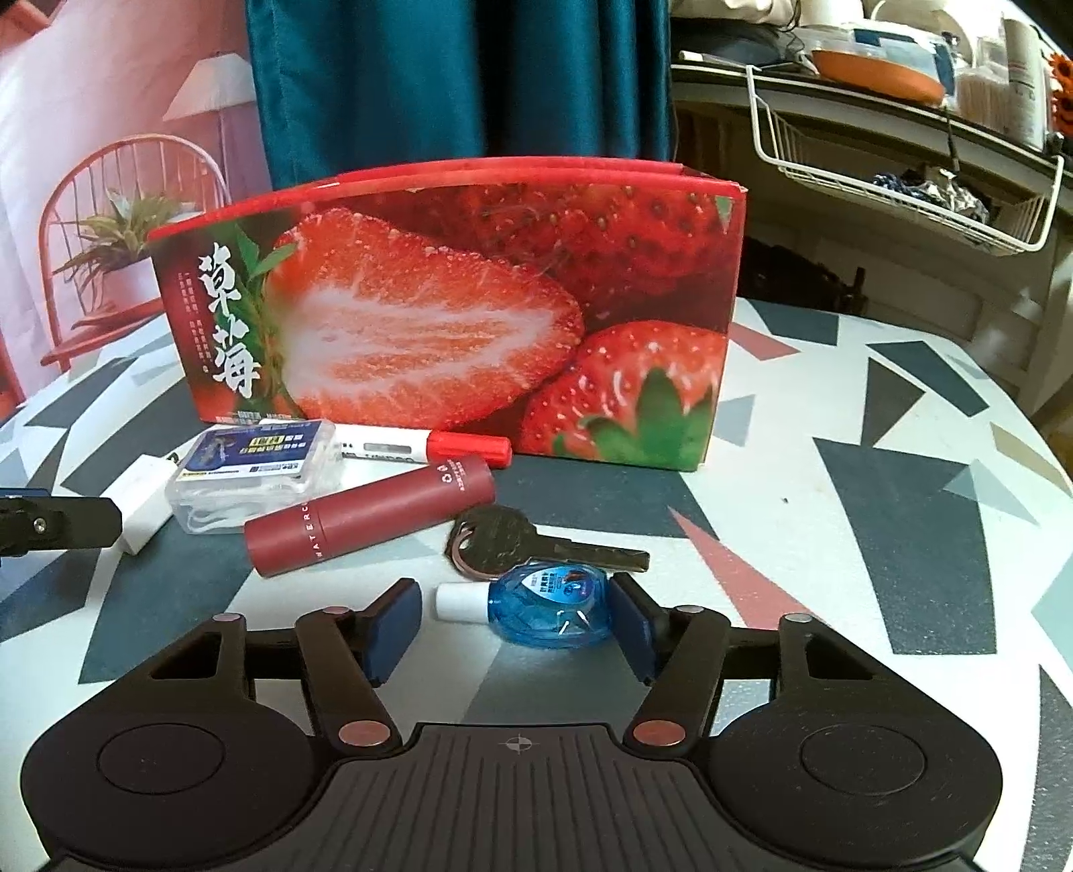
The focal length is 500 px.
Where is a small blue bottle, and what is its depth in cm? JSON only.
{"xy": [542, 604], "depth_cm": 13.9}
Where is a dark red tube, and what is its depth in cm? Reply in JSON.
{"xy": [296, 537], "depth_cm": 17.2}
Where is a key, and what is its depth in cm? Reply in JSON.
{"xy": [489, 540], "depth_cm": 18.4}
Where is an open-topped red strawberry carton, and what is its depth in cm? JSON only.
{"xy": [553, 304], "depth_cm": 18.8}
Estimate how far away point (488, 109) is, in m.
0.41
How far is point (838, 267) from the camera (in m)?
0.77
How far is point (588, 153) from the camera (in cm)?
41.5
